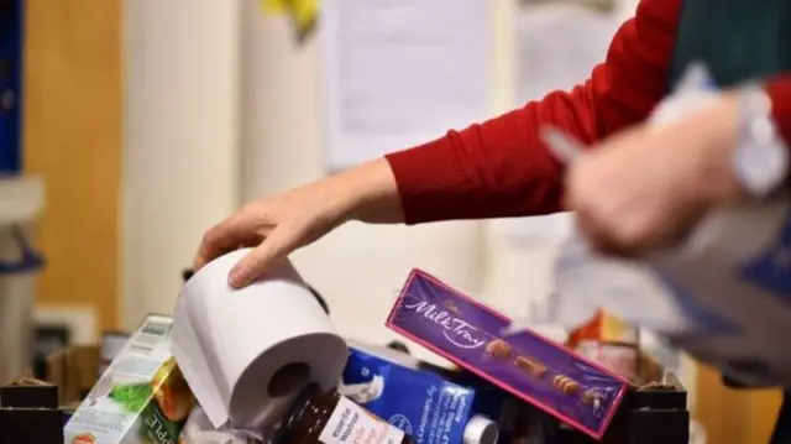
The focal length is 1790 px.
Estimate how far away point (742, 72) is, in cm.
107.9
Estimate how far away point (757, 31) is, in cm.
108.1
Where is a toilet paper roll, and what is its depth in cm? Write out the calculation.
Position in the image: (252, 343)
Edge pixels: (177, 304), (334, 385)
Span in pixels = √((334 − 177)² + (385 − 304)²) = 177 px
Physical span ≈ 13.0 cm
Distance from the camera = focal length × physical span / span in pixels = 1790 × 13.0 / 177 = 131.5 cm
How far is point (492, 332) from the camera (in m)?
1.344
